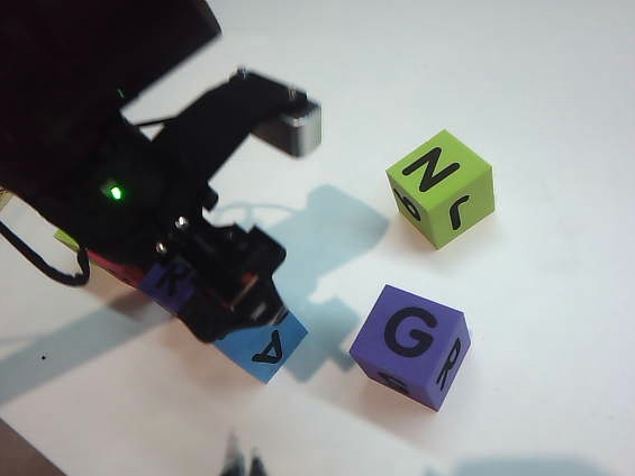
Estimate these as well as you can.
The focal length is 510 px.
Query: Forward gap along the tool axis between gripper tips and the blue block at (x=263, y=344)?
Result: Approximately 21.4 cm.
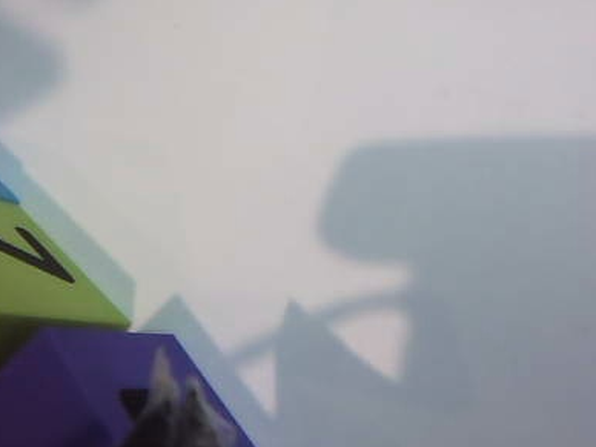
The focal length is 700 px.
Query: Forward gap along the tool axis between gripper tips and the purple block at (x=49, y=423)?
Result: Approximately 1.0 cm.
